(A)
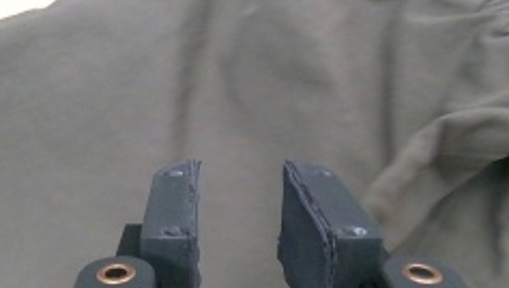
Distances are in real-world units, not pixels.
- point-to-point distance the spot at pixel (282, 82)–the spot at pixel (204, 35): 0.05 meters
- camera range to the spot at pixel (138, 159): 0.19 meters
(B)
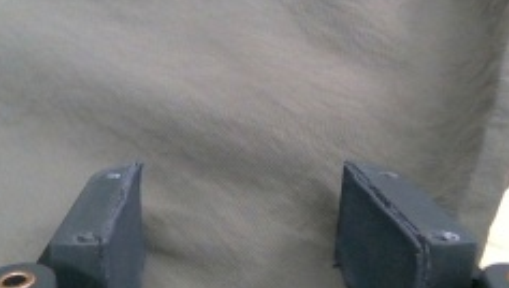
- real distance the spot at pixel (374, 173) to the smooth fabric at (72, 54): 0.11 meters
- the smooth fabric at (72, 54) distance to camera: 0.16 meters
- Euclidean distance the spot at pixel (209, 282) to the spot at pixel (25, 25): 0.11 meters
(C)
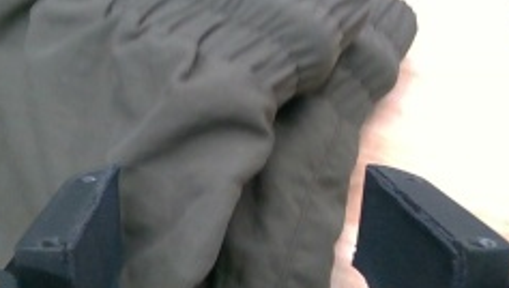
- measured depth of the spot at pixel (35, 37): 0.15 meters
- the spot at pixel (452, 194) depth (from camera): 0.14 meters
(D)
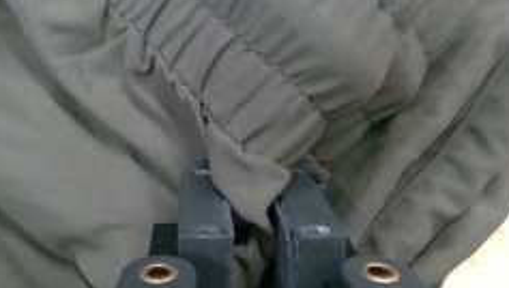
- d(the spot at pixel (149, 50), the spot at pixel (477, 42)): 0.08 meters
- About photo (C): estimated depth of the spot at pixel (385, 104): 0.16 meters
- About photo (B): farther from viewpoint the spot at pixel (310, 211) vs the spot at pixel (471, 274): the spot at pixel (310, 211)
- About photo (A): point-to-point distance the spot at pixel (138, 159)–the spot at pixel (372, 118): 0.10 meters
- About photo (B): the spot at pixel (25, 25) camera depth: 0.16 meters
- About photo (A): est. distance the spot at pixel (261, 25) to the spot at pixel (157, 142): 0.08 meters
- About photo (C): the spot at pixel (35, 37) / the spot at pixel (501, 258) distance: 0.14 meters
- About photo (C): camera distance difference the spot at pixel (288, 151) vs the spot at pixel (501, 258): 0.06 meters
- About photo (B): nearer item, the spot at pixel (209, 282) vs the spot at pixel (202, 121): the spot at pixel (209, 282)
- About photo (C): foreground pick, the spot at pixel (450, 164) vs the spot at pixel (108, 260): the spot at pixel (108, 260)
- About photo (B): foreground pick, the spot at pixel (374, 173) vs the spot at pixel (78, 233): the spot at pixel (78, 233)
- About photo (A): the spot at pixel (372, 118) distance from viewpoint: 0.20 meters
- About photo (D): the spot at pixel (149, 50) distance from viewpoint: 0.10 meters
